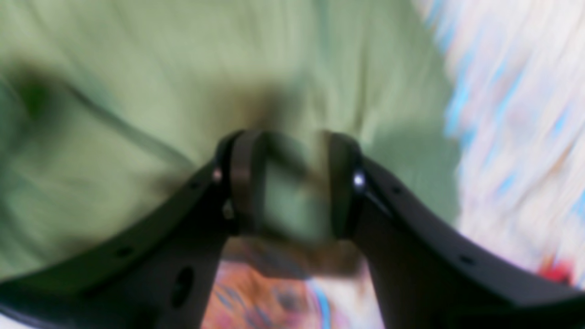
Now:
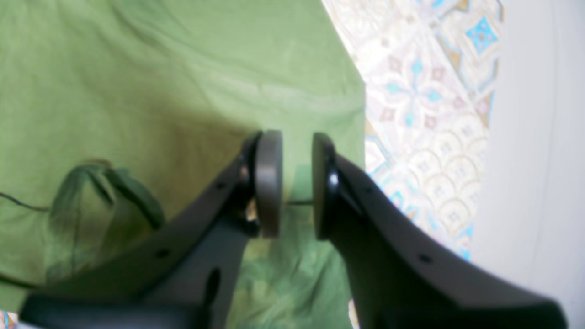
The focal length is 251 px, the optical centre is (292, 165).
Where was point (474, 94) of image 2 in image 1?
out of view
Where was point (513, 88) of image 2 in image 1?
out of view
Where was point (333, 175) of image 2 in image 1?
on the gripper
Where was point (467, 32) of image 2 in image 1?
out of view
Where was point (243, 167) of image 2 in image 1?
on the gripper
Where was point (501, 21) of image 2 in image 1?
out of view
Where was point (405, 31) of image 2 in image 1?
out of view
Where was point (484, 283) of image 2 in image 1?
on the gripper
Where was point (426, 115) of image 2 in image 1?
out of view
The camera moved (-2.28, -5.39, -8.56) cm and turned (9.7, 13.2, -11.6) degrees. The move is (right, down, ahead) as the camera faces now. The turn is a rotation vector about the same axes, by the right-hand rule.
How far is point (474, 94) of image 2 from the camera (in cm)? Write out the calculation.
Match in image 1: out of view, so can't triangulate
Depth by eye: about 23.7 cm
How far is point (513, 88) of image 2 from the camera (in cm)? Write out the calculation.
Match in image 1: out of view, so can't triangulate
Depth by eye: about 24.3 cm
